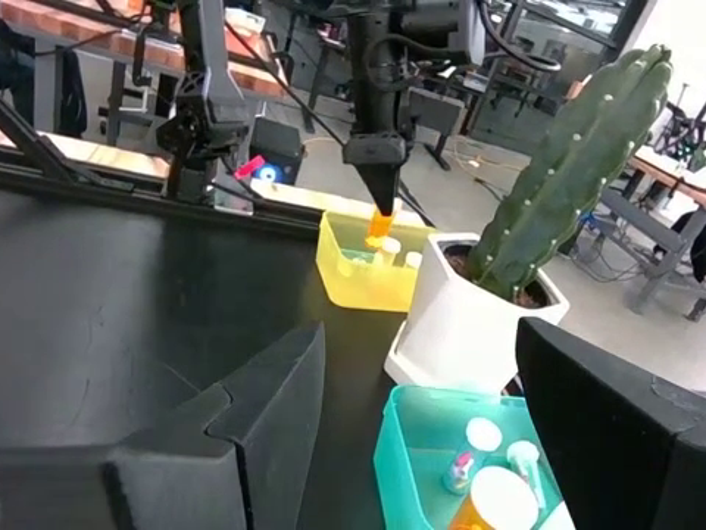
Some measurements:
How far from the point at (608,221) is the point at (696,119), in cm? 88.3 cm
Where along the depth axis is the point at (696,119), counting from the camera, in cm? 310.1 cm
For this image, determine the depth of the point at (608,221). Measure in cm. 333.6 cm
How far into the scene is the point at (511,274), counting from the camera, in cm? 40.7 cm
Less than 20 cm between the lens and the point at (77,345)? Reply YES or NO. NO
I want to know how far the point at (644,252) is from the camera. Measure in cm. 315.3 cm
